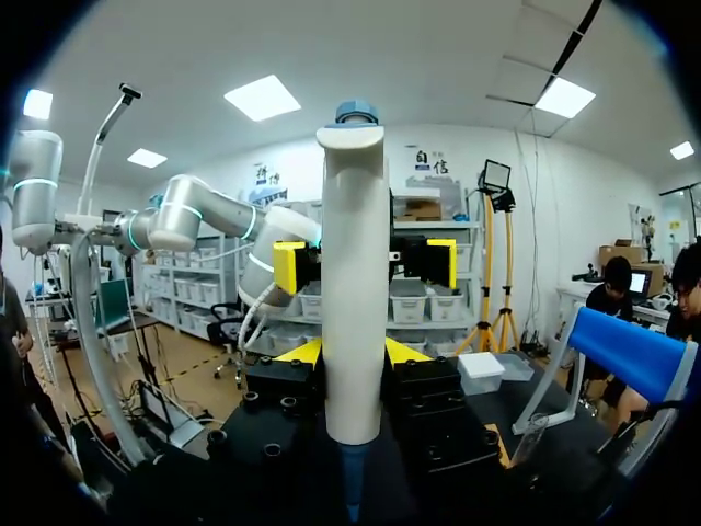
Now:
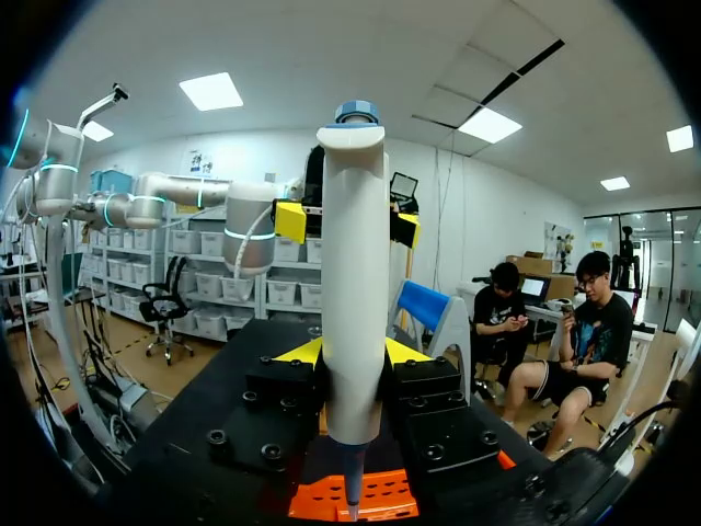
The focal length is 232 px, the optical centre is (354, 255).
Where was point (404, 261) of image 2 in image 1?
[505, 262]
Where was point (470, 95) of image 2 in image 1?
[541, 64]
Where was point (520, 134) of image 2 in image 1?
[595, 104]
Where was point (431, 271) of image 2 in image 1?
[530, 271]
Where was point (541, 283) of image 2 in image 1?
[643, 277]
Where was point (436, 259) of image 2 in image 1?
[533, 256]
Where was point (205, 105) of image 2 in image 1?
[259, 115]
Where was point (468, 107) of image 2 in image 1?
[541, 79]
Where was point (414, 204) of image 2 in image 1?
[509, 195]
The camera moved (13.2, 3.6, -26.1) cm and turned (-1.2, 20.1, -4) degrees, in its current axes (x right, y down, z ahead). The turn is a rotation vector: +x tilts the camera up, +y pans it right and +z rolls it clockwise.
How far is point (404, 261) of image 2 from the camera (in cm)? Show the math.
In image 1: (505, 262)
Lens distortion: too large to triangulate
Depth ≈ 272.9 cm
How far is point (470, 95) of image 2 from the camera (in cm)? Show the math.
In image 1: (541, 64)
Lens distortion: too large to triangulate
Depth ≈ 161.9 cm
